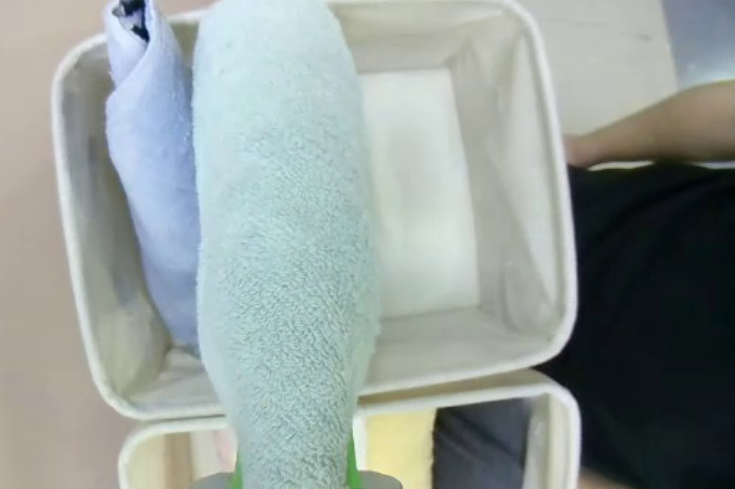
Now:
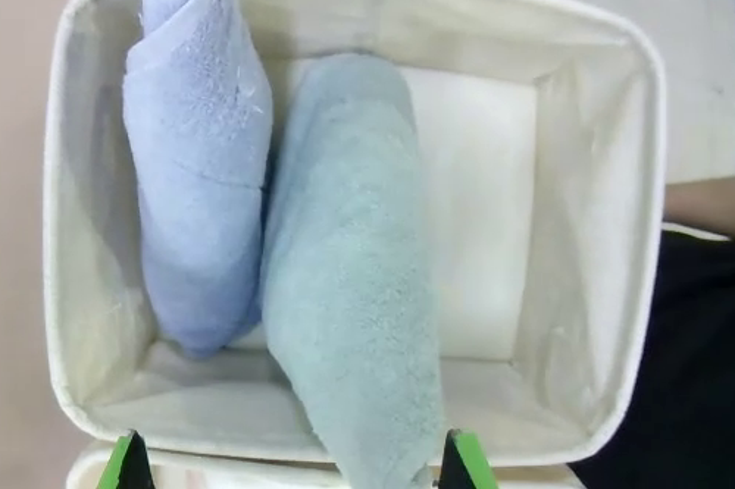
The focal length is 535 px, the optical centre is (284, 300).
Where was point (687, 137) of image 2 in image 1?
[624, 86]
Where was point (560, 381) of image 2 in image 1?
[520, 305]
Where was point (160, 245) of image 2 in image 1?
[158, 255]
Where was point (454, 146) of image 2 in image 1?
[389, 132]
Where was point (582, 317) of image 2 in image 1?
[523, 246]
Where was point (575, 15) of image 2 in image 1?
[454, 1]
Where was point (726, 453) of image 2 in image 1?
[689, 337]
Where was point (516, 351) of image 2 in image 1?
[481, 294]
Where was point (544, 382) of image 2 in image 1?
[508, 311]
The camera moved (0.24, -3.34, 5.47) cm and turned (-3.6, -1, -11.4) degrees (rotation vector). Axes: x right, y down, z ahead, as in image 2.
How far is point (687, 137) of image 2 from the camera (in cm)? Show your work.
In image 1: (624, 86)
Lens distortion: too large to triangulate
Depth ~ 110.0 cm
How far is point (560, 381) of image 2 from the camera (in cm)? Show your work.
In image 1: (520, 305)
Lens distortion: too large to triangulate
Depth ~ 28.5 cm
